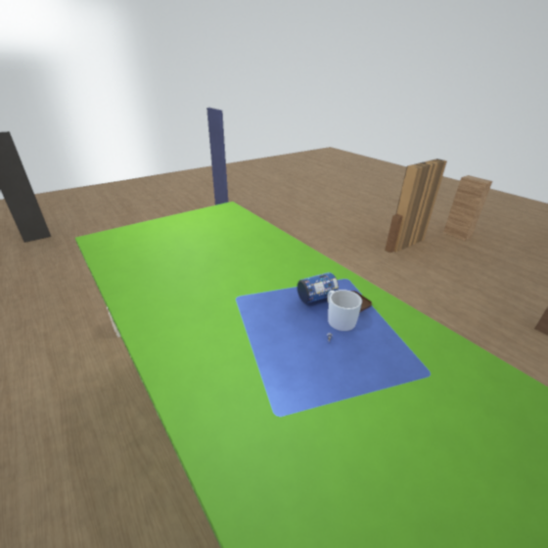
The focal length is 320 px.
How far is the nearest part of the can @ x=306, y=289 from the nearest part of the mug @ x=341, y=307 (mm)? 19 mm
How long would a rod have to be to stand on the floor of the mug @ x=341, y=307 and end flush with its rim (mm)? 77 mm
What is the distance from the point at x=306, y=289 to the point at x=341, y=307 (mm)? 136 mm
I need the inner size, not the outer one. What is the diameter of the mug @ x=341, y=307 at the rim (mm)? 80 mm
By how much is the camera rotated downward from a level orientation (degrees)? 33 deg
